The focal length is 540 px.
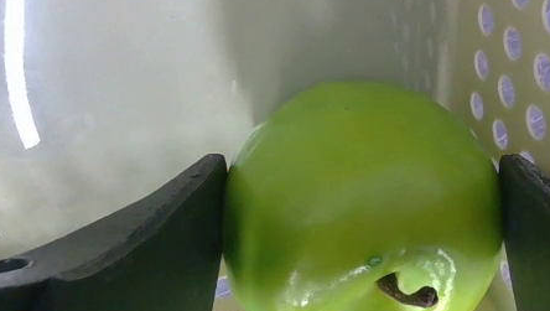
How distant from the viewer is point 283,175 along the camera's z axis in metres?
0.13

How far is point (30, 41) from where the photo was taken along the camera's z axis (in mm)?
160

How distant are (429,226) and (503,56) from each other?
5.4 centimetres

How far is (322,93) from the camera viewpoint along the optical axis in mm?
145

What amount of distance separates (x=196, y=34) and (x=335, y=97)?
0.160 feet

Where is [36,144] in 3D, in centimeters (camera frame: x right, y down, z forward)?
(-7.2, -0.4, 18.1)

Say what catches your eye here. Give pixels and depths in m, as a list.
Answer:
- green apple [363, 219]: 0.120 m

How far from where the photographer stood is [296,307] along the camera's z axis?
128mm

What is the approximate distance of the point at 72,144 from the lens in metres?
0.18

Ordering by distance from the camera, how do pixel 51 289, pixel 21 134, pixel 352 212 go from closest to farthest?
pixel 51 289 < pixel 352 212 < pixel 21 134

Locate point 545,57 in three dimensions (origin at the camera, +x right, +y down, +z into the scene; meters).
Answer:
(0.064, -0.023, 0.117)

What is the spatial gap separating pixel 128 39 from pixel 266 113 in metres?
0.05

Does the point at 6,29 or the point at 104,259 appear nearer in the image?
the point at 104,259

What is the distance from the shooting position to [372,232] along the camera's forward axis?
0.394 ft

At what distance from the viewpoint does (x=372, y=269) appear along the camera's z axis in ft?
0.40

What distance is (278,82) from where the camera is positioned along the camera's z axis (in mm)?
173

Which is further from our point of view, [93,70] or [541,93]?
[93,70]

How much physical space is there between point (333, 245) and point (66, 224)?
0.383ft
